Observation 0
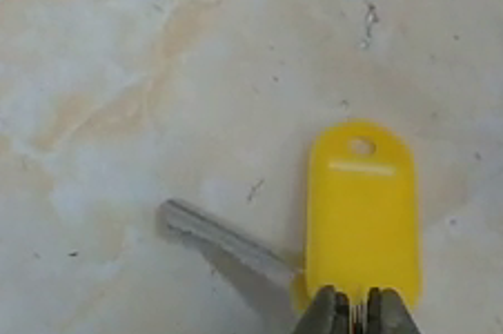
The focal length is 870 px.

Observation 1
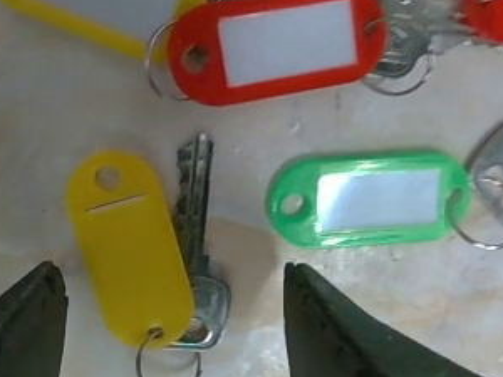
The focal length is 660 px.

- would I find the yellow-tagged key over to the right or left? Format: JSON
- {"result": "left"}
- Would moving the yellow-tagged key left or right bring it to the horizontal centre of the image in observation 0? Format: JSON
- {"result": "left"}
